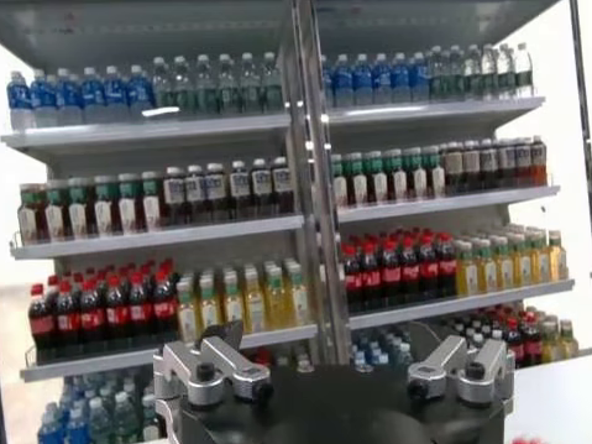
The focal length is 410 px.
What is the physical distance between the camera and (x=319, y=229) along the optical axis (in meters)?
1.232

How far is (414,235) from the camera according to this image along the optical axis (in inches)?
60.37

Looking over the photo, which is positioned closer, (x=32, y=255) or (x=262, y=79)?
(x=32, y=255)

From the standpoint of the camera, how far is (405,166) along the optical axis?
1.435 meters

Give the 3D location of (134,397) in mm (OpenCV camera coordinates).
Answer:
(-499, 541, 1252)

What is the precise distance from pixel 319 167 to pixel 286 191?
181 mm

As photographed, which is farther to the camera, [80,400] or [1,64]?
[1,64]

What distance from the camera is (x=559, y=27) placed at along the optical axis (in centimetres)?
211.7

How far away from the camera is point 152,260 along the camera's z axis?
1.535 metres

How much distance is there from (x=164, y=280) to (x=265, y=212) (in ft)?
1.254

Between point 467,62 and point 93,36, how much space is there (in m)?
1.348

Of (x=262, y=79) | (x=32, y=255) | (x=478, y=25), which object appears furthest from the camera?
(x=478, y=25)

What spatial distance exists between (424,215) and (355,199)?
1.610ft

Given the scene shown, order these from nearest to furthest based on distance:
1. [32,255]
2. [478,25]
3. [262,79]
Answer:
[32,255], [262,79], [478,25]

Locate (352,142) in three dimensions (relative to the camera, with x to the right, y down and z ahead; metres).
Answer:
(0.236, -0.326, 1.675)

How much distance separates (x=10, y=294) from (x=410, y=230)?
1.685 meters

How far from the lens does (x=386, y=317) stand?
52.81 inches

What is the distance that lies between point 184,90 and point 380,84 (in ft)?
2.202

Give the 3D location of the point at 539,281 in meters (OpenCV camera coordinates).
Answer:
(0.899, 0.218, 1.469)

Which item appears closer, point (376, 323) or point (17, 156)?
point (376, 323)

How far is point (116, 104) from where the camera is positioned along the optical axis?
51.04 inches

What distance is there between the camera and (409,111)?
143.5 cm

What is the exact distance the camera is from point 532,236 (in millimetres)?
1473
